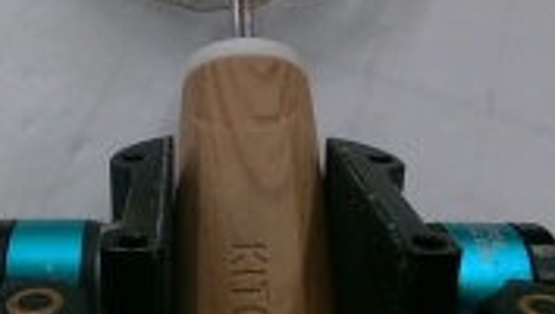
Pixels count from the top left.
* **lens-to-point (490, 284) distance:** 78 millimeters
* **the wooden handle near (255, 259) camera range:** 82 millimeters
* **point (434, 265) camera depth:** 71 millimeters
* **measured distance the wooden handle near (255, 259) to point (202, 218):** 9 millimeters
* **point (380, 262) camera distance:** 76 millimeters
